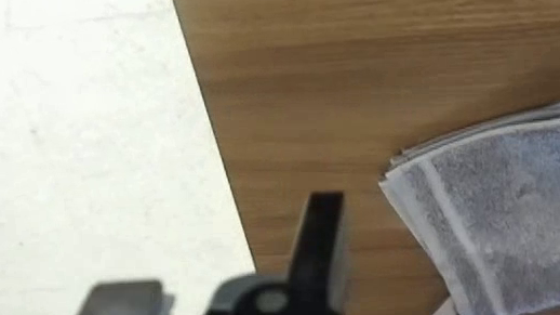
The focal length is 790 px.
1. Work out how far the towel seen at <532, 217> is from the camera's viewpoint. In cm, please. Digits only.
58.6
